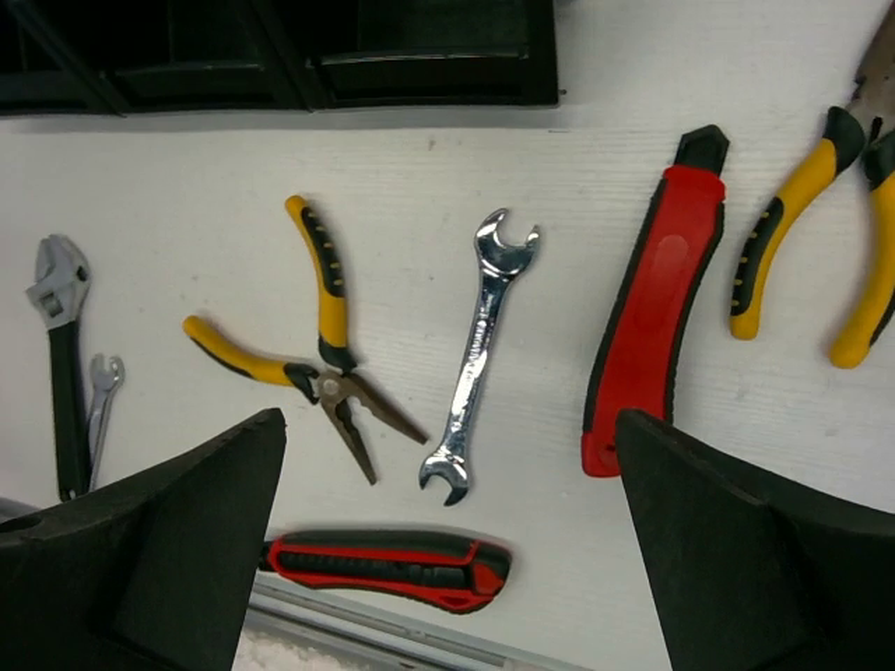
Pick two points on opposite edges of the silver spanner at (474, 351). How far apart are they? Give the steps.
True size: about 12.7 cm
Edges: (439, 476), (505, 244)
Size in pixels = sqrt((505 - 439)^2 + (476 - 244)^2) = 241 px
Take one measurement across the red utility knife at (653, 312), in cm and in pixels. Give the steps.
True size: about 15.7 cm
Edges: (610, 475), (703, 128)
Size in pixels = sqrt((703 - 610)^2 + (475 - 128)^2) = 359 px
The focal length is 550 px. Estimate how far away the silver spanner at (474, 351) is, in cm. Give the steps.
Distance = focal length * true size / size in pixels = 550 * 12.7 / 241 = 29.0 cm
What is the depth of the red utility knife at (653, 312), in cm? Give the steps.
Distance = focal length * true size / size in pixels = 550 * 15.7 / 359 = 24.1 cm
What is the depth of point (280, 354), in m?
0.321
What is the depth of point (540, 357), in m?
0.273
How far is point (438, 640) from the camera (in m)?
0.316
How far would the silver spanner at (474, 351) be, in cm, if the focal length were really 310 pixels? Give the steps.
Distance = focal length * true size / size in pixels = 310 * 12.7 / 241 = 16.3 cm
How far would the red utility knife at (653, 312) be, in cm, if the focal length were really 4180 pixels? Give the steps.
Distance = focal length * true size / size in pixels = 4180 * 15.7 / 359 = 182.8 cm
